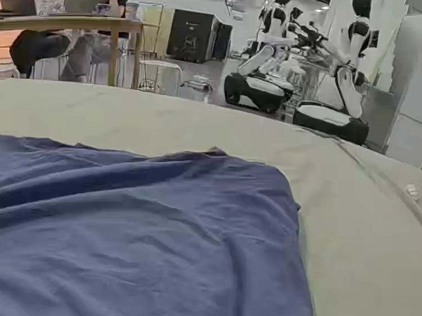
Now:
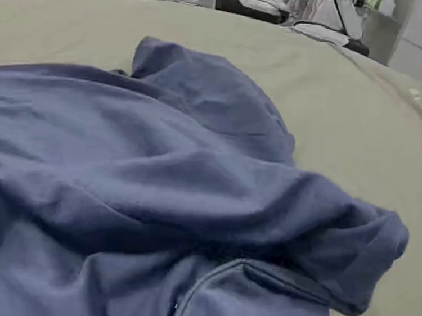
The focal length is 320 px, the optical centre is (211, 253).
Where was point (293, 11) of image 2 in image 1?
[296, 88]
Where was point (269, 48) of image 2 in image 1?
[284, 159]
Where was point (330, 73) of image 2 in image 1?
[337, 183]
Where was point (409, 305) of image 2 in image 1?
out of view
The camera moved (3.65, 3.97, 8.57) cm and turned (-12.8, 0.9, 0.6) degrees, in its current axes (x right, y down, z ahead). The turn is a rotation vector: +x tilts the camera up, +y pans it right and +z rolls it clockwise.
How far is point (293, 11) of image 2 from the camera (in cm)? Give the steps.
In image 1: (296, 88)
Lens distortion: too large to triangulate
Estimated depth ≈ 308.3 cm
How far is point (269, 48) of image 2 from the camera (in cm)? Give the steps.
In image 1: (284, 159)
Lens distortion: too large to triangulate
Estimated depth ≈ 51.7 cm
